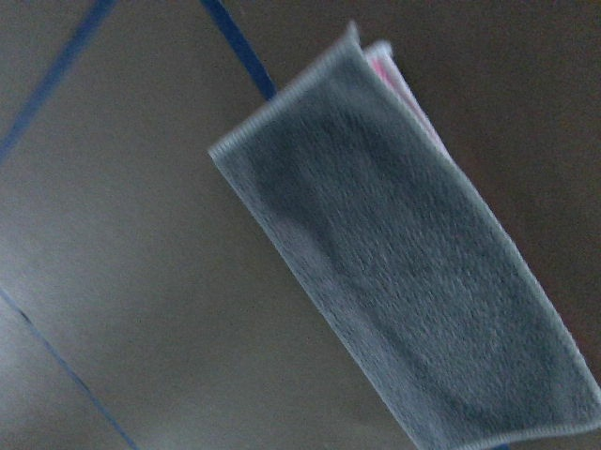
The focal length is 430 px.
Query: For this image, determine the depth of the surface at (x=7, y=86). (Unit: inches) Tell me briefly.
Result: 12.6 inches, roughly.
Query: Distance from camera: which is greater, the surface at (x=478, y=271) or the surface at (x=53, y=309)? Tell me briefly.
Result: The more distant is the surface at (x=53, y=309).
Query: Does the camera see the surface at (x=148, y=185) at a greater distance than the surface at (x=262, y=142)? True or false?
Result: true
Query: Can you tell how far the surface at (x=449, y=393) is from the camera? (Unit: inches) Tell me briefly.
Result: The camera is 10.9 inches from the surface at (x=449, y=393).
